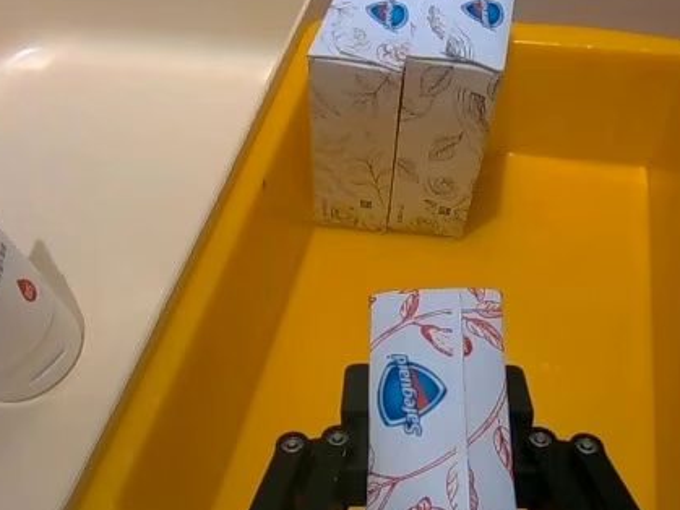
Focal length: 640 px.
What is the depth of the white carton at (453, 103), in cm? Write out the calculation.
Physical span ≈ 3.4 cm
Opposite edges: (402, 91), (490, 113)
Span in pixels = √((490 − 402)² + (113 − 91)²) = 91 px
Distance = focal length × physical span / span in pixels = 640 × 3.4 / 91 = 23.9 cm
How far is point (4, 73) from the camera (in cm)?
40.2
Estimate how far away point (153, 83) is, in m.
0.389
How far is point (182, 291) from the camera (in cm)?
20.8
